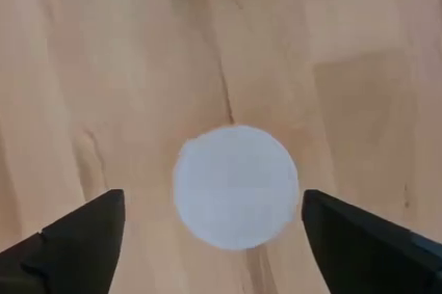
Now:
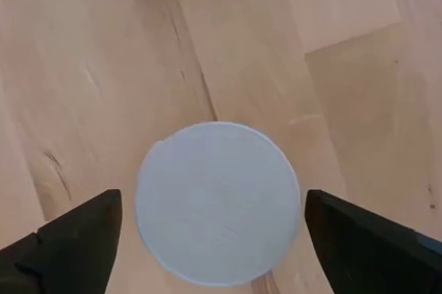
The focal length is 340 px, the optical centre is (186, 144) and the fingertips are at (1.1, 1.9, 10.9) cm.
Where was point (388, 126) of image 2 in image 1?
[379, 136]
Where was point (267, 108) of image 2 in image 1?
[276, 111]
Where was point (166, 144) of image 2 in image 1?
[196, 144]
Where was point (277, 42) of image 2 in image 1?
[290, 52]
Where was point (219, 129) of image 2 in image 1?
[240, 133]
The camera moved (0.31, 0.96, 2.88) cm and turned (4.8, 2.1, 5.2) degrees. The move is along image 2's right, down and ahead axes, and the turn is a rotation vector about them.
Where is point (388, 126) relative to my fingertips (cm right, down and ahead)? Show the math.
Same point in image 1: (379, 136)
Lens distortion: small
Corrected for the turn = (379, 136) rotated by (-4.8, -2.1, -5.2) degrees = (363, 148)
Parallax in x = 363 - 388 = -25 px
Pixels from centre = 363 - 186 = 177 px
Depth = (focal length * move right - pixels from centre * move ahead) / parallax = (340 * 0.31 - 177 * 2.88) / (-25) = (105.4 - 509.76) / (-25) = -404.36 / (-25) = 16.2 cm
Right of the camera = (x - centre x) * depth / focal length = (388 - 186) * 16.2 / 340 = 9.6 cm
Down from the camera = (y - centre y) * depth / focal length = (126 - 144) * 16.2 / 340 = -0.9 cm
Offset = (right, down, depth) - fingertips = (9.6, -0.9, 16.2) - (1.1, 1.9, 10.9) = (8.5, -2.8, 5.3) cm
Would closing now pinch that exact spot? no
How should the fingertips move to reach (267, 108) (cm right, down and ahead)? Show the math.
Same point in image 1: (276, 111)
Lens distortion: small
Corrected for the turn = (276, 111) rotated by (-4.8, -2.1, -5.2) degrees = (260, 132)
Parallax in y = 132 - 108 = 24 px
Pixels from centre = 132 - 144 = -12 px
Depth = (focal length * move down - pixels from centre * move ahead) / parallax = (340 * 0.96 - (-12) * 2.88) / 24 = (326.4 - (-34.56)) / 24 = 360.96 / 24 = 15.0 cm
Right of the camera = (x - centre x) * depth / focal length = (267 - 186) * 15.0 / 340 = 3.6 cm
Down from the camera = (y - centre y) * depth / focal length = (108 - 144) * 15.0 / 340 = -1.6 cm
Offset = (right, down, depth) - fingertips = (3.6, -1.6, 15.0) - (1.1, 1.9, 10.9) = (2.5, -3.5, 4.1) cm
Would closing now pinch that exact spot? no
